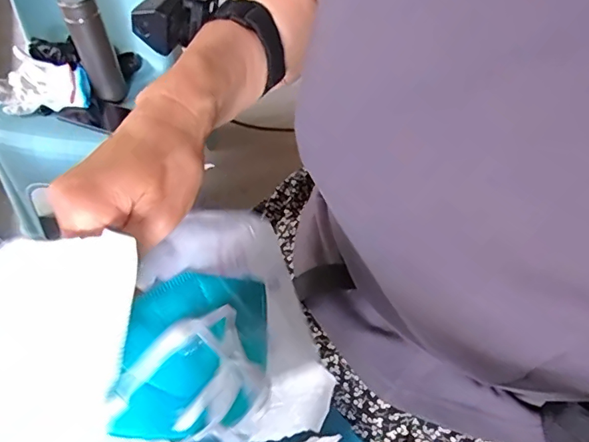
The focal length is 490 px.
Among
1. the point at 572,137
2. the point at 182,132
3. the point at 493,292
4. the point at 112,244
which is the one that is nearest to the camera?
the point at 572,137

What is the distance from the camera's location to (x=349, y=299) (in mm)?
374

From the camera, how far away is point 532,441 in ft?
1.085

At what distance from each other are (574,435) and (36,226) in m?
1.027

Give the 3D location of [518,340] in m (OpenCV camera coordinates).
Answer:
(0.093, 0.051, 0.209)

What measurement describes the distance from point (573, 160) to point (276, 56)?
0.240 meters

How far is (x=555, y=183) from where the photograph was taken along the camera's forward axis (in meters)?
0.180

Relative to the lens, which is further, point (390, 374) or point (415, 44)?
point (390, 374)

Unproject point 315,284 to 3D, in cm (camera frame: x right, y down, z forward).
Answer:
(1.5, 5.1, 38.2)

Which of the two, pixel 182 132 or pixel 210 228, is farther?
pixel 210 228

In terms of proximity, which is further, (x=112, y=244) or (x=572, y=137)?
(x=112, y=244)

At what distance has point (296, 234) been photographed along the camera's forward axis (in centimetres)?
45.8

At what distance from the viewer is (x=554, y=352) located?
203 mm

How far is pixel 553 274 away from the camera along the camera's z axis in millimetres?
187

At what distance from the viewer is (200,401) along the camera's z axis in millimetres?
304

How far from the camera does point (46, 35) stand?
3.148 feet

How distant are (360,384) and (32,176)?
2.684 feet

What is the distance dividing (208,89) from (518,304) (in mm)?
209

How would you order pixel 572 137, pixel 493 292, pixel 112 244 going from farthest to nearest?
pixel 112 244
pixel 493 292
pixel 572 137

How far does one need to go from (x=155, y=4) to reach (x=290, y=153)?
77.7 centimetres

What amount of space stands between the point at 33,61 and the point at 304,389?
0.821m

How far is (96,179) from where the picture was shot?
25.4 cm

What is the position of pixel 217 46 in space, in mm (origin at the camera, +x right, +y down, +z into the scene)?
(-51, -111, 329)
